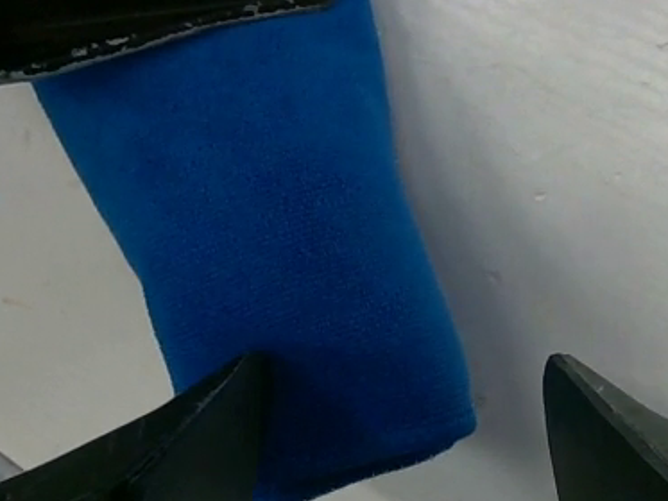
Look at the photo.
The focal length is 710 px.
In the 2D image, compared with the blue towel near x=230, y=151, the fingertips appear lower.
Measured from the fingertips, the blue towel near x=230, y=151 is 2.4 inches away.
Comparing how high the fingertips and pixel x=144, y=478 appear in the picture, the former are higher.
